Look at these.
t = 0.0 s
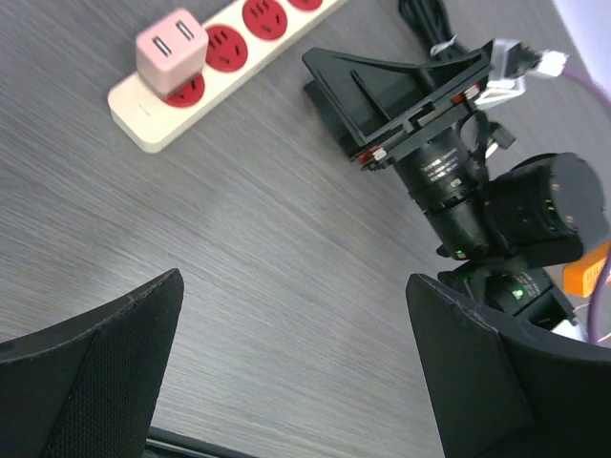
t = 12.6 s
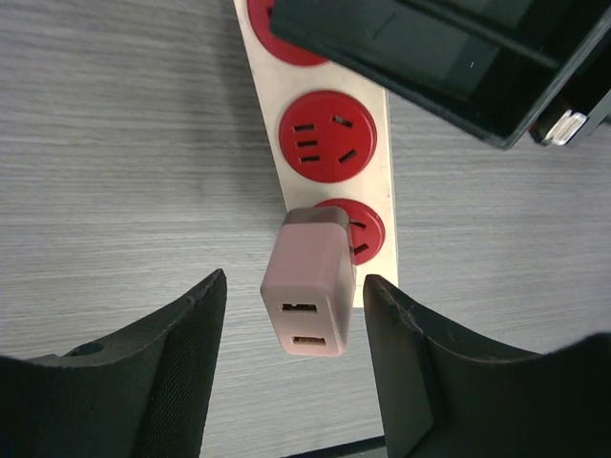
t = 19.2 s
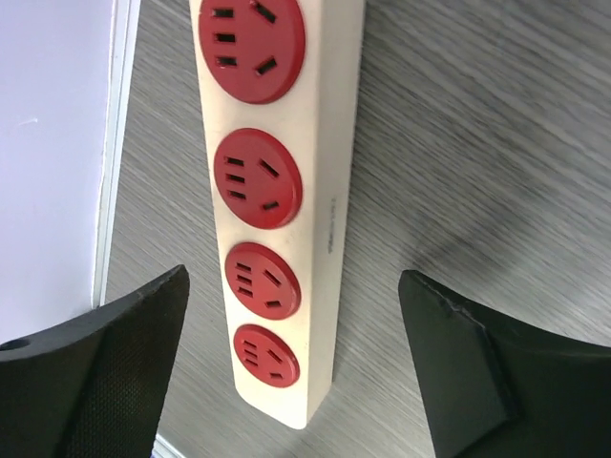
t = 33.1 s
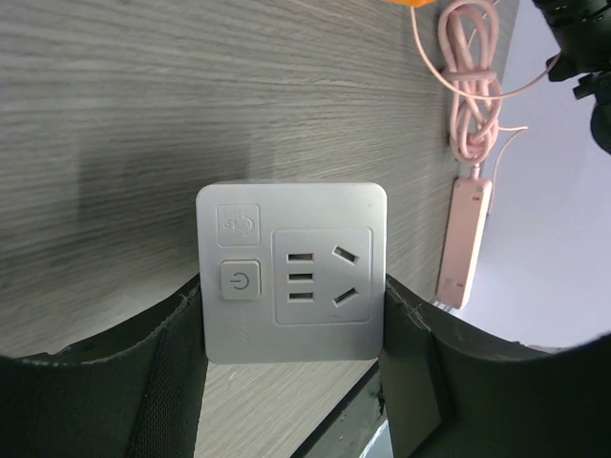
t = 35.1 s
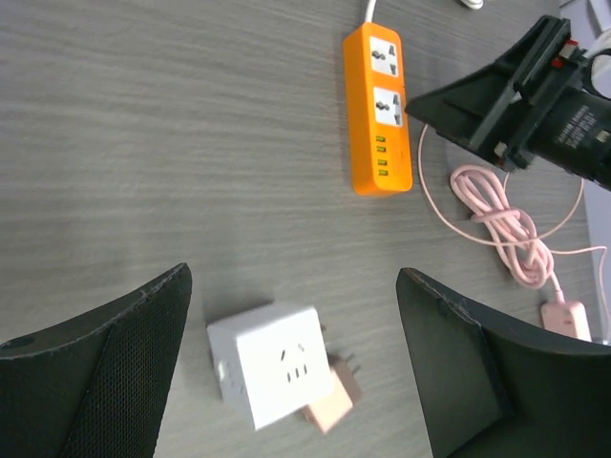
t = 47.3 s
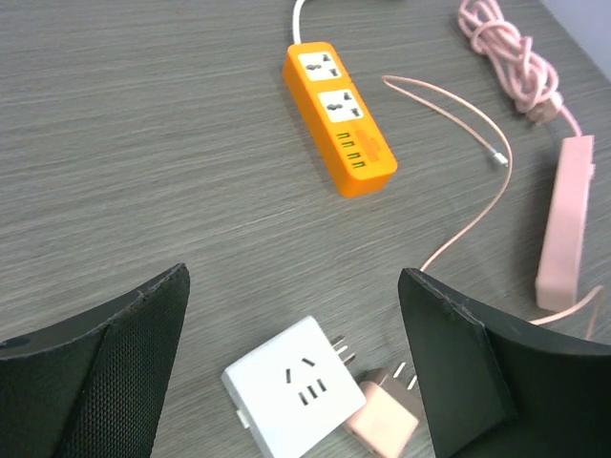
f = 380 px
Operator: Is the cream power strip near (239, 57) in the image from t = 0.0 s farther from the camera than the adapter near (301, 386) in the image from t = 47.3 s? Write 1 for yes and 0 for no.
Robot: 1
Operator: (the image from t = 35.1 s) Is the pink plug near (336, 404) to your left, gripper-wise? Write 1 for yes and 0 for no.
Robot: 0
